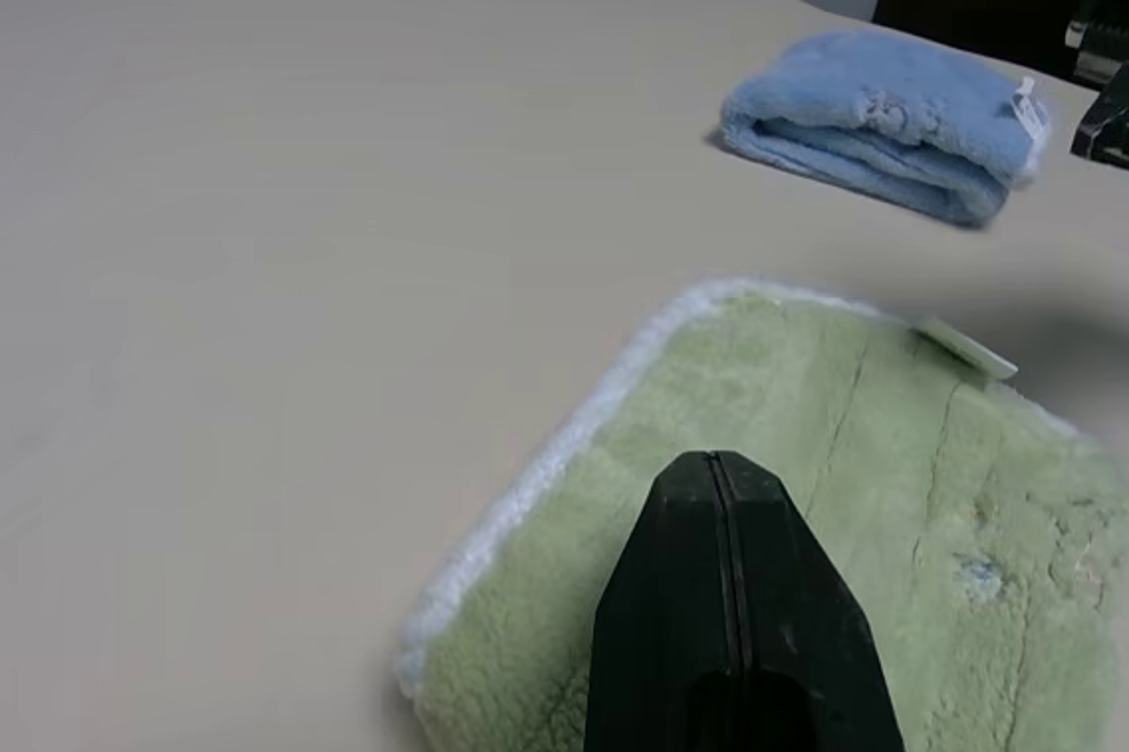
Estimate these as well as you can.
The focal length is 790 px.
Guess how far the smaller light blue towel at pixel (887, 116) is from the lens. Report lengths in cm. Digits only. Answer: 40.1
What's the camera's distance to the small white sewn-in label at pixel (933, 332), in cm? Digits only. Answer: 26.5
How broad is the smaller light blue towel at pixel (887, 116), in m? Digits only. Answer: 0.153
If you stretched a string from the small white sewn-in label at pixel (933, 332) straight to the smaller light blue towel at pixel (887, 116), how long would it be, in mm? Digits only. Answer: 186
